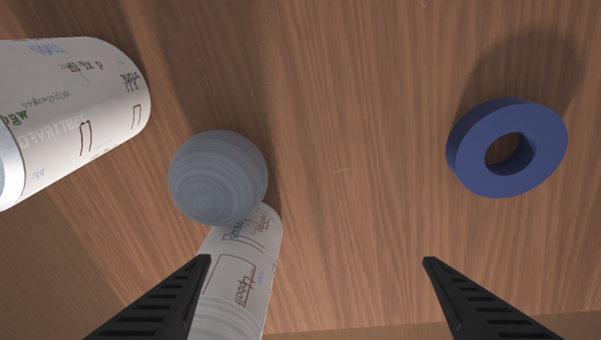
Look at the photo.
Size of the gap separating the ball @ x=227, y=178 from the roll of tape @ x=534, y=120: 130 mm
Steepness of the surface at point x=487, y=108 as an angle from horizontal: 90 deg
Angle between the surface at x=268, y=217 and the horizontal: 89 deg
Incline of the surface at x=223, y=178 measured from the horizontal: 37 deg
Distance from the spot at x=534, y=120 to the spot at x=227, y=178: 196 mm
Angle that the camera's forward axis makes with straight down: 27 deg
